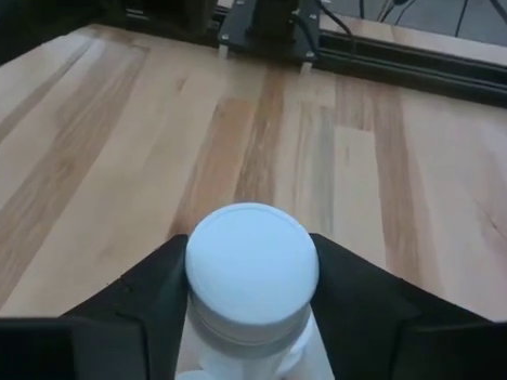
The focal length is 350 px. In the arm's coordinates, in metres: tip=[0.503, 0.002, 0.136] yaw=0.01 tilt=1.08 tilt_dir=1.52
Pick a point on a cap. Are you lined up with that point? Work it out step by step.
Cap: at (245, 314)
Where the gripper would land if it went straight down: (246, 247)
Gap right in the picture ≈ -0.004 m
Gap up in the picture ≈ -0.025 m
Picture right, in the arm's axes = (cos(yaw), sin(yaw)) = (cos(0.01), sin(0.01)) = (1.000, 0.010)
Picture up, in the arm's axes = (-sin(yaw), cos(yaw)) = (-0.010, 1.000)
Move = gap right × picture right + gap up × picture up = -0.004 × (1.000, 0.010) + (-0.025) × (-0.010, 1.000) = (-0.004, -0.025) m
Target = tip + move = (0.503, 0.002) + (-0.004, -0.025) = (0.499, -0.023) m
Distance to move = √((-0.004)² + (-0.025)²) = 0.025 m
Lined up (within 0.02 m)? 0.025 ≥ 0.02, so no
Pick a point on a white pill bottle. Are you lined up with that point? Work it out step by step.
White pill bottle: at (250, 266)
Where the gripper would land if it went straight down: (246, 247)
Gap right in the picture ≈ -0.002 m
Gap up in the picture ≈ -0.014 m
Picture right, in the arm's axes = (cos(yaw), sin(yaw)) = (cos(0.01), sin(0.01)) = (1.000, 0.010)
Picture up, in the arm's axes = (-sin(yaw), cos(yaw)) = (-0.010, 1.000)
Move = gap right × picture right + gap up × picture up = -0.002 × (1.000, 0.010) + (-0.014) × (-0.010, 1.000) = (-0.002, -0.014) m
Target = tip + move = (0.503, 0.002) + (-0.002, -0.014) = (0.501, -0.012) m
Distance to move = √((-0.002)² + (-0.014)²) = 0.014 m
Lined up (within 0.02 m)? 0.014 < 0.02, so yes
